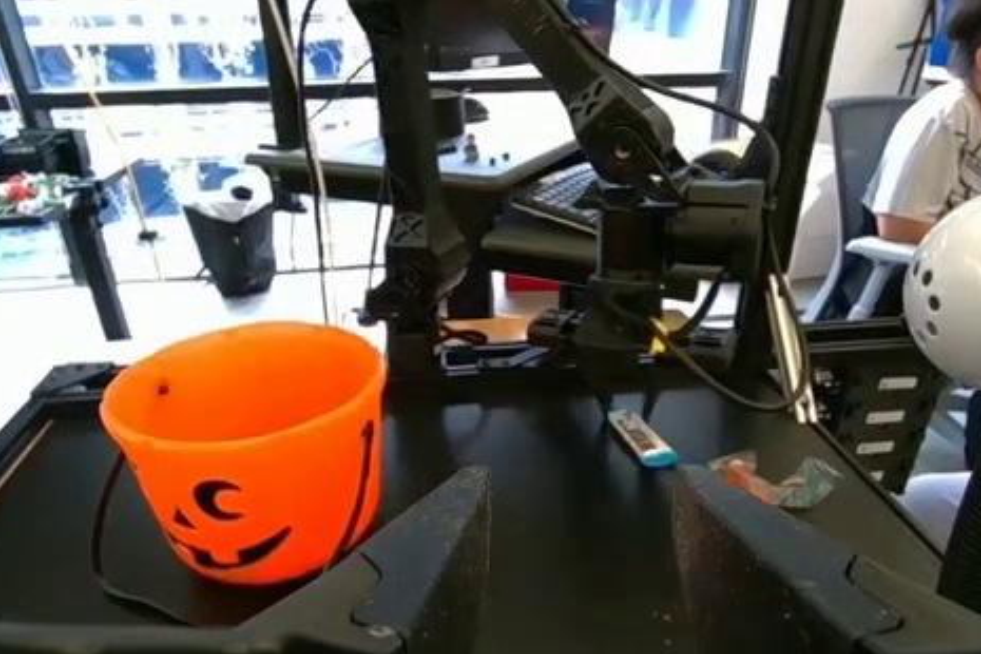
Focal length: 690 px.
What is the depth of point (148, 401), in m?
0.469
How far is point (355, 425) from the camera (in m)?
0.421
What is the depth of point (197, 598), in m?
0.456
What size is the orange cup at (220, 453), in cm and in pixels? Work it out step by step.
Real size ≈ 14.8 cm
Opposite edges: (125, 453), (378, 453)
Size in the image = 378 - 125 = 253 px
